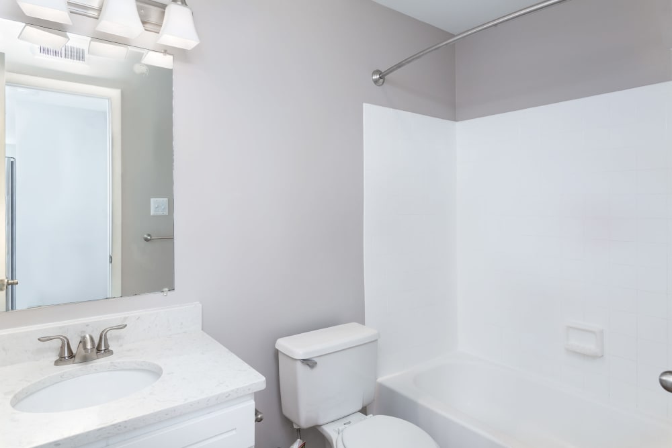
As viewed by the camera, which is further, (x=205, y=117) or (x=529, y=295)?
(x=529, y=295)

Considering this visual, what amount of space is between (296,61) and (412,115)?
2.69 ft

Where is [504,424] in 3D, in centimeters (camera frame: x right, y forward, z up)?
(92, 222, -109)

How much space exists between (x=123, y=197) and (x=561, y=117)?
213 cm

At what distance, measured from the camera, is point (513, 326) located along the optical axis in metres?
2.38

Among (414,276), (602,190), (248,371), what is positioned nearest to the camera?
(248,371)

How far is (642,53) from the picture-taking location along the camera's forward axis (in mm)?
1854

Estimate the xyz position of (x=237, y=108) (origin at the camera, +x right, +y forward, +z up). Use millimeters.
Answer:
(-423, 1752, 497)

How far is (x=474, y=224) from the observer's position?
2582 millimetres

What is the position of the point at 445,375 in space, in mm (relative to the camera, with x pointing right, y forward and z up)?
(658, 2455, -911)

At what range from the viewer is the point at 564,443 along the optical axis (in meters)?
2.00

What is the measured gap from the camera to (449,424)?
1.80m

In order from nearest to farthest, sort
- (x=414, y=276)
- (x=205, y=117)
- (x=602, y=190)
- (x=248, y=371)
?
(x=248, y=371), (x=205, y=117), (x=602, y=190), (x=414, y=276)

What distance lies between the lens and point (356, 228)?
2.17m

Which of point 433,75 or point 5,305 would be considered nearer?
point 5,305

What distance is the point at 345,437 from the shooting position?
1633 millimetres

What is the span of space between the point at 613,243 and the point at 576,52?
0.99 metres

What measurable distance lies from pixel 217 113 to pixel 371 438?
147 cm

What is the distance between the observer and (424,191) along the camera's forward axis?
248cm

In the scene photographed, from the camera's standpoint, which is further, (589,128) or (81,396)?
(589,128)

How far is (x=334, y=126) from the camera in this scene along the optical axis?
6.83 feet

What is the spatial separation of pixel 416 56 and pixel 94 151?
1.51 m

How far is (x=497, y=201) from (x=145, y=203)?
1.92 meters
